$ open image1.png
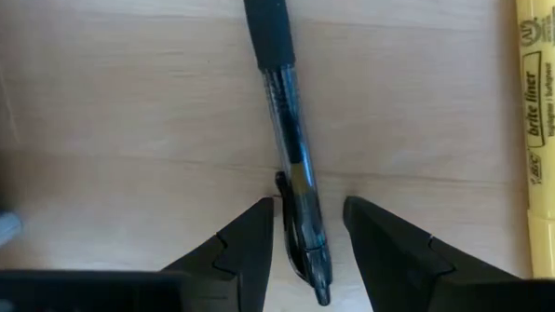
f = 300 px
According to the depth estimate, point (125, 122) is 92 millimetres from the camera.
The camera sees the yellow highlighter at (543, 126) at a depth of 83 millimetres.
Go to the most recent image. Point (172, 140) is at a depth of 92 millimetres.
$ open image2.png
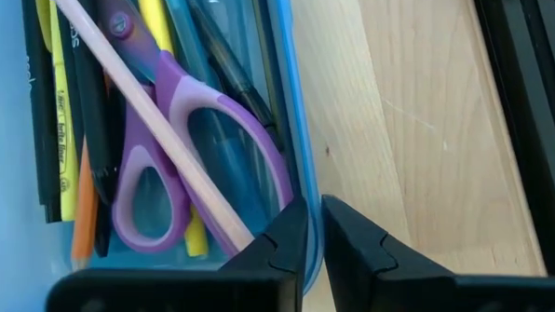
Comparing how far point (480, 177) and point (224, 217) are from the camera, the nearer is point (224, 217).
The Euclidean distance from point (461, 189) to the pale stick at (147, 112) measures 131 millimetres.
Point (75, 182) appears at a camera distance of 126 millimetres.
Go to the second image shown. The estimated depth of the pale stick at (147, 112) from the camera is 109 millimetres.
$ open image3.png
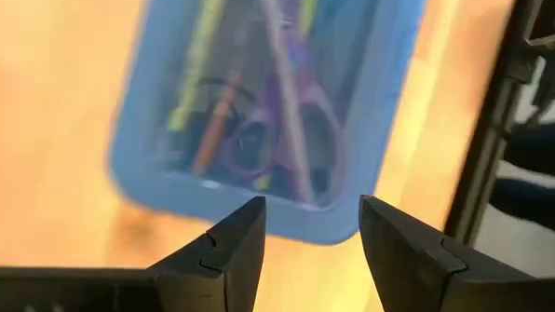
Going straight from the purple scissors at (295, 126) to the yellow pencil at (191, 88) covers 70 millimetres.
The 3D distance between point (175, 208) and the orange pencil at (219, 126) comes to 57 millimetres.
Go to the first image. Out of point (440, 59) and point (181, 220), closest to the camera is point (440, 59).
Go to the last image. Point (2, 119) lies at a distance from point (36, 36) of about 50 millimetres.
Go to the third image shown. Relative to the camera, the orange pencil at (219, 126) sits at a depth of 190 millimetres.
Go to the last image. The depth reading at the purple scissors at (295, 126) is 200 millimetres.
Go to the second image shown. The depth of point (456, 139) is 131 millimetres.
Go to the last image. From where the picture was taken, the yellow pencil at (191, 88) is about 187 millimetres away.
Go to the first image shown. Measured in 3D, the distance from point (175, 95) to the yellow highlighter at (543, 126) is 103 millimetres.
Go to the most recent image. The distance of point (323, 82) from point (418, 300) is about 158 millimetres.
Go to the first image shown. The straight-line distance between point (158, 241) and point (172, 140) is 40 millimetres.
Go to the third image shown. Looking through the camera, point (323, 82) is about 202 millimetres away.
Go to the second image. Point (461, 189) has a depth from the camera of 128 millimetres.
